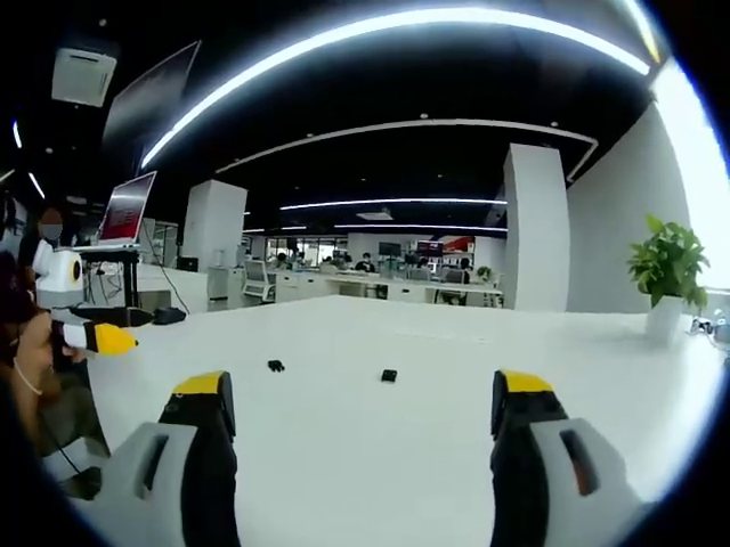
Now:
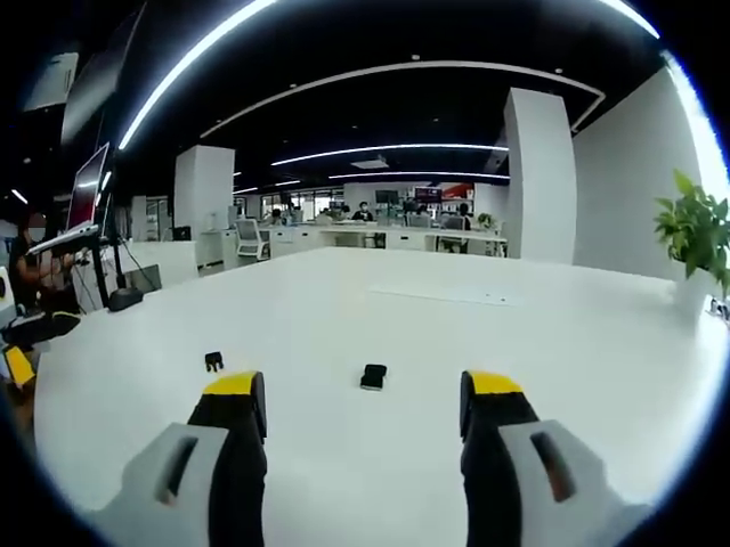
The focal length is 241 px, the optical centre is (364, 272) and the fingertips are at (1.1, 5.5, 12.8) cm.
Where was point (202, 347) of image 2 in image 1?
[257, 359]
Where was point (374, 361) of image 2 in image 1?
[389, 368]
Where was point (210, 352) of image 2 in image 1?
[271, 360]
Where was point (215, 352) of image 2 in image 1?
[275, 360]
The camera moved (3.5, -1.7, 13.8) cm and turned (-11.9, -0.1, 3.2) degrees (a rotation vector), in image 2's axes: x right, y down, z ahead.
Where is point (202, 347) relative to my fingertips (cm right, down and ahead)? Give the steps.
Match in image 1: (257, 359)
Lens distortion: too large to triangulate
Depth ≈ 23.6 cm
Right of the camera ≈ -19.8 cm
Down from the camera ≈ 9.1 cm
From the fingertips = (right, down, depth) − fingertips = (-19.8, 9.1, 23.6) − (1.1, 5.5, 12.8) = (-20.9, 3.6, 10.8) cm
Between the fingers? no
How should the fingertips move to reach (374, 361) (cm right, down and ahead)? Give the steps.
Match in image 1: (389, 368)
Lens distortion: too large to triangulate
Depth ≈ 23.3 cm
Right of the camera ≈ 1.1 cm
Down from the camera ≈ 9.1 cm
From the fingertips = (right, down, depth) − fingertips = (1.1, 9.1, 23.3) − (1.1, 5.5, 12.8) = (0.0, 3.6, 10.5) cm
Between the fingers? no
